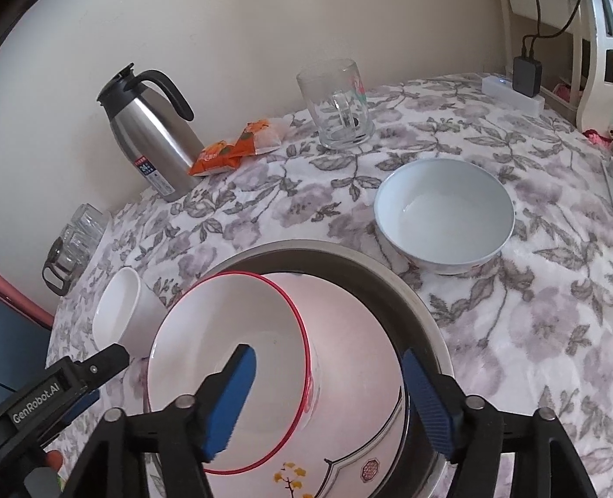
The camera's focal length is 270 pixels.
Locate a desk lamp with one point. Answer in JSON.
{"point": null}

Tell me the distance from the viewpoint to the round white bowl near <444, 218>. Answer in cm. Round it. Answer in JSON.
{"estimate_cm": 21}

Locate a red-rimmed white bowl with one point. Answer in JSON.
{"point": [218, 341]}

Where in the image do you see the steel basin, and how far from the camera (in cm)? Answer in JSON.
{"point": [409, 293], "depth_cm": 15}

